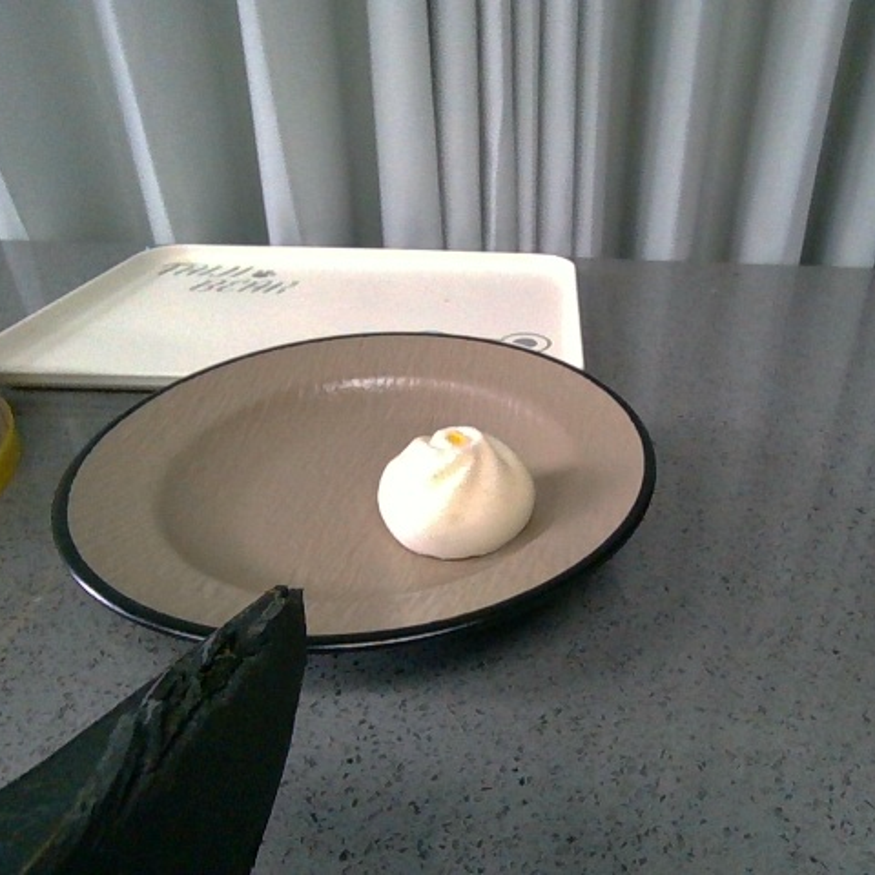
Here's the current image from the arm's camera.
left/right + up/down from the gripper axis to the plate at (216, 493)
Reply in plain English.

The alignment correction needed for the plate at (216, 493) in the tool frame is 13.5 cm left and 9.5 cm down.

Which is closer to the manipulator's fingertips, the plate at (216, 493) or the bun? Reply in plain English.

Of the plate and the bun, the manipulator's fingertips sit nearer to the bun.

